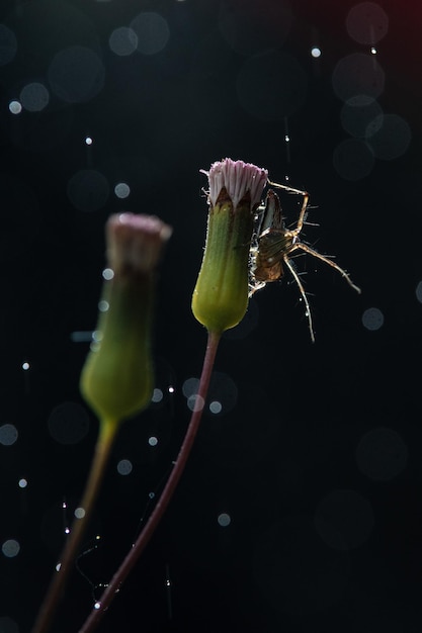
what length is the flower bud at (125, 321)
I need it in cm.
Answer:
1.3
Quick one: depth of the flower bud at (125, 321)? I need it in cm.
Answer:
7.5
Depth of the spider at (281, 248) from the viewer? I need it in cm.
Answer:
10.2
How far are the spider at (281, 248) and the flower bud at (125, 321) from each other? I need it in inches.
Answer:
1.2
